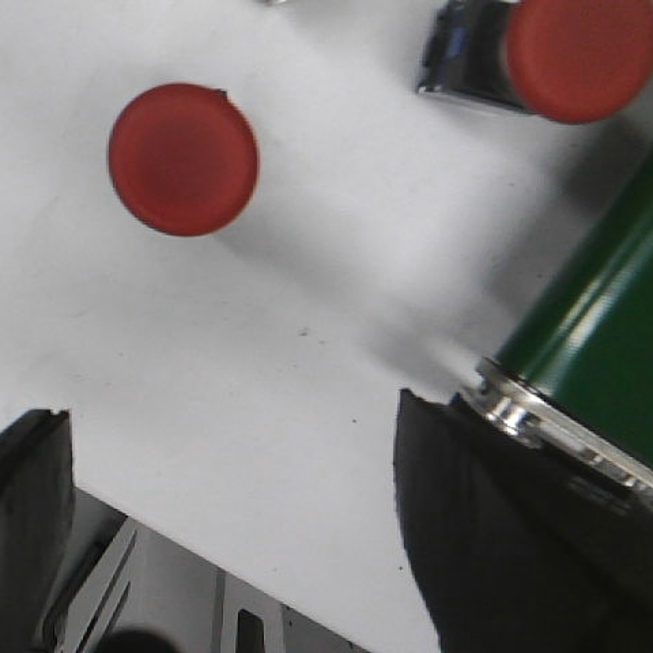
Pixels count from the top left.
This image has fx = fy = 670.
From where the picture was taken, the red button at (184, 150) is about 7 inches away.
